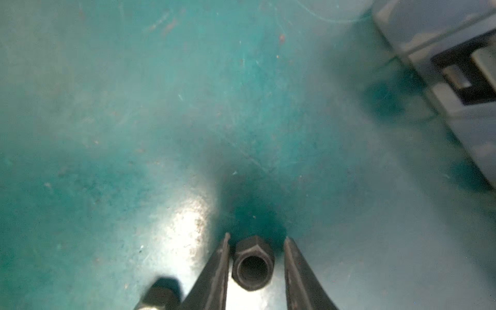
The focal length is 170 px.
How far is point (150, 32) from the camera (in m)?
0.088
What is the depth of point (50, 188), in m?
0.089
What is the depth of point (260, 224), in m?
0.097
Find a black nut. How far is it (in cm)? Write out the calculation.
Position in the image: (254, 254)
Edges: (234, 261), (273, 265)
Apparent size = √((273 - 234)² + (265 - 261)²) = 39 px
Actual size ≈ 2.0 cm
Distance = focal length · actual size / apparent size = 170 · 2.0 / 39 = 8.7 cm
